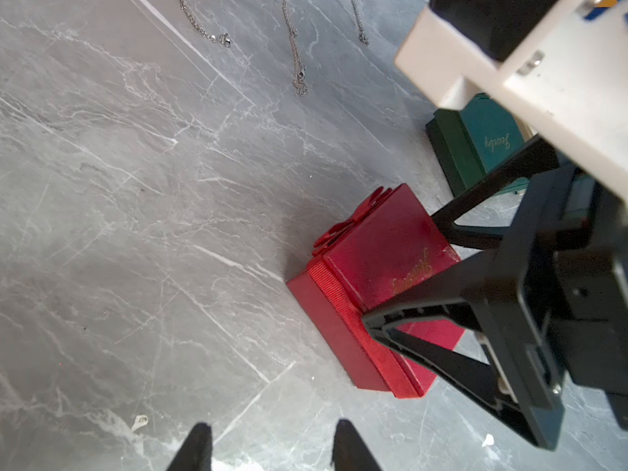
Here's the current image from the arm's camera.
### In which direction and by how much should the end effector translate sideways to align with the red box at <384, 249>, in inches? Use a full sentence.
The left/right gap between the gripper fingers and the red box at <384, 249> measures 2.4 inches right.

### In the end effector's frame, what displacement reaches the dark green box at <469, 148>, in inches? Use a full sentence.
The displacement from the fingertips to the dark green box at <469, 148> in the end-effector frame is 6.7 inches right, 0.8 inches up and 9.5 inches forward.

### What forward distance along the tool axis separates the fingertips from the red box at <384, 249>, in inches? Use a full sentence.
Projected onto the approach axis, the distance from the fingertips to the red box at <384, 249> comes to 4.4 inches.

